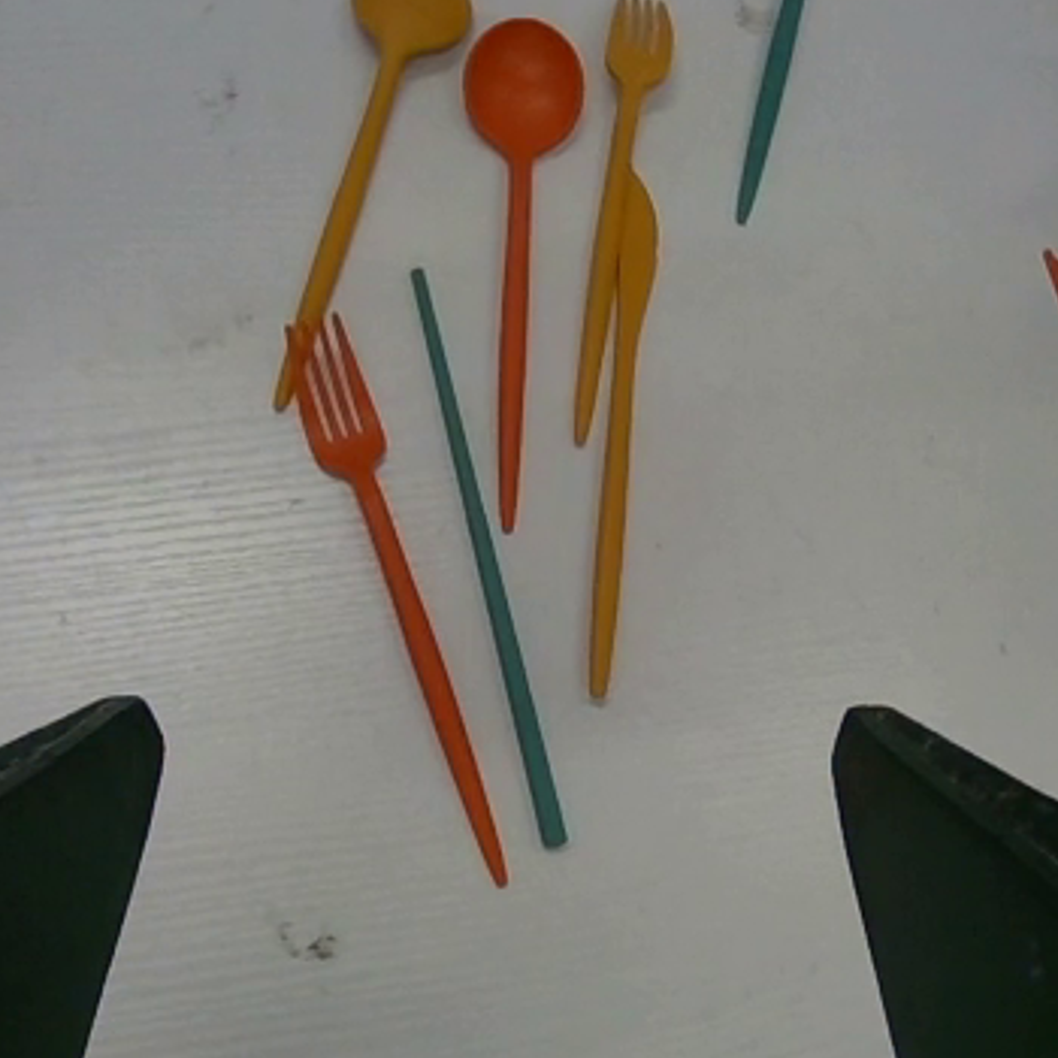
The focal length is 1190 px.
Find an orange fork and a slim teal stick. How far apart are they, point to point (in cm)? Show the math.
Orange fork: pixel (331, 394), depth ~ 36.3 cm
Slim teal stick: pixel (545, 802), depth ~ 34.3 cm
Gap in the image plane ~ 13.8 cm
Depth gap = 36.3 - 34.3 = 2.0 cm
Distance = sqrt(gap in the image plane**2 + depth gap**2) = sqrt(13.8**2 + 2.0**2) = 13.9 cm
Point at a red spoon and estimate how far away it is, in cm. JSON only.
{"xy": [527, 74], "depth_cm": 38.7}
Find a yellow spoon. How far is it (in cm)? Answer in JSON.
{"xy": [412, 7], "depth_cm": 39.4}
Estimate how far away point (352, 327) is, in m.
0.373
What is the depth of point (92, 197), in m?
0.369
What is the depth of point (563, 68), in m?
0.390
